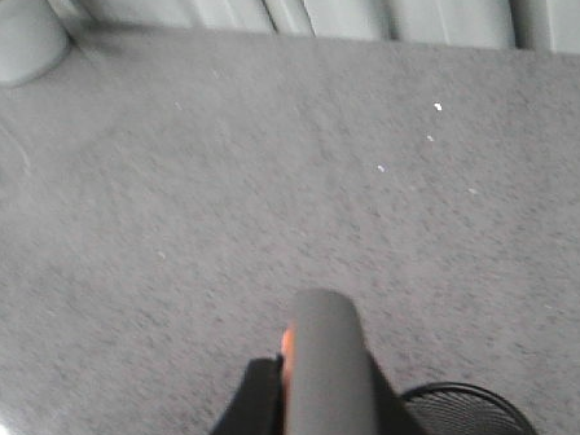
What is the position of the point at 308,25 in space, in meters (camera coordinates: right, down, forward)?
(0.025, -0.248, 0.826)

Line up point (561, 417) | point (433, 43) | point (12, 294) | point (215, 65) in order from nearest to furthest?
point (561, 417), point (12, 294), point (433, 43), point (215, 65)

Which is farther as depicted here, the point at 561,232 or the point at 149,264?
the point at 149,264

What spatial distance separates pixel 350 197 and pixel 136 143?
0.333 m

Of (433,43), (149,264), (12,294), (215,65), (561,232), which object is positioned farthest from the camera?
(215,65)

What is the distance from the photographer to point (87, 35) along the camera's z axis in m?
1.133

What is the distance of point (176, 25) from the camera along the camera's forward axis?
40.15 inches

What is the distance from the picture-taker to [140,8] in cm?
105.0

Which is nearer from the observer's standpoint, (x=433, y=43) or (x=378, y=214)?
(x=378, y=214)

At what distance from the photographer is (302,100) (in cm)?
72.8

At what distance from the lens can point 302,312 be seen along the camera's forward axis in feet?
0.340

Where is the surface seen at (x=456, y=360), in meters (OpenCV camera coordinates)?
(0.112, 0.096, 0.423)

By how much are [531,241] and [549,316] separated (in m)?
0.070

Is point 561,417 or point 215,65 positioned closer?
point 561,417

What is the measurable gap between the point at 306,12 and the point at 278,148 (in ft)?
0.773

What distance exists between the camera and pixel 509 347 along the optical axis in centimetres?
41.6

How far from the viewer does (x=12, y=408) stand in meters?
0.540

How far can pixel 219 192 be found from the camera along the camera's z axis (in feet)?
2.159

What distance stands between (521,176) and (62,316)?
43.1cm

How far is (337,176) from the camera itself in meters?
0.606

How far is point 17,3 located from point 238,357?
30.06 inches

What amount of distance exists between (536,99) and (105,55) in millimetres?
708

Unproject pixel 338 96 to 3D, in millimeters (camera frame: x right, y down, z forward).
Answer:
(54, -134, 705)
